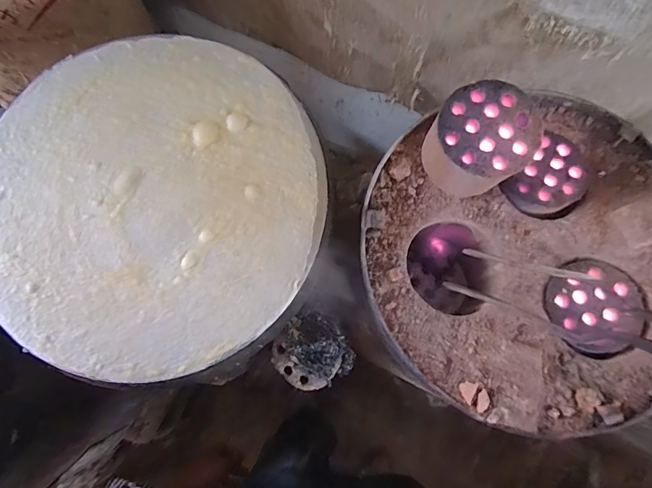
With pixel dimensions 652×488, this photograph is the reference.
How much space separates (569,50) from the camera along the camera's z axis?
2.000 ft

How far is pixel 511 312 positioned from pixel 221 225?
33.0 cm

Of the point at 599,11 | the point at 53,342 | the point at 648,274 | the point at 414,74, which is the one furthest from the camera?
the point at 414,74

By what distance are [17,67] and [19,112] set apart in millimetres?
285

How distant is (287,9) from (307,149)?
0.429 meters

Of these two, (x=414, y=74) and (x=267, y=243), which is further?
(x=414, y=74)

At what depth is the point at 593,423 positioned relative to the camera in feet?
1.448

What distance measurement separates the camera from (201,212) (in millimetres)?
446

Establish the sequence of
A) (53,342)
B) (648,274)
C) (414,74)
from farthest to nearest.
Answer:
1. (414,74)
2. (648,274)
3. (53,342)

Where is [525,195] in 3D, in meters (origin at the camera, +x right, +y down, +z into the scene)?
(0.230, -0.057, 0.498)

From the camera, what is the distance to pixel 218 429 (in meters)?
1.190

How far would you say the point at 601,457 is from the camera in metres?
1.155

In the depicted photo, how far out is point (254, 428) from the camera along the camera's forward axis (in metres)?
1.205

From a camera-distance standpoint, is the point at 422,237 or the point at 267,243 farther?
the point at 422,237

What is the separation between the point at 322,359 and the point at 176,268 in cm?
23.0

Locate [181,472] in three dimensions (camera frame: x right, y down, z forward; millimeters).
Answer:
(-387, 610, 1138)

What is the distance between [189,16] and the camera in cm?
93.5

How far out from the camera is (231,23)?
2.990ft

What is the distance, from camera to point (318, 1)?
70.6 cm

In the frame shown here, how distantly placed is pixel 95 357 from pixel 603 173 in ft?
1.965

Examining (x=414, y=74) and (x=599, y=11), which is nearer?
(x=599, y=11)

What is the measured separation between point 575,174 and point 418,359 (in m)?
0.284

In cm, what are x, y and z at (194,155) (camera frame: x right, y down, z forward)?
(-14.7, -9.9, 46.0)
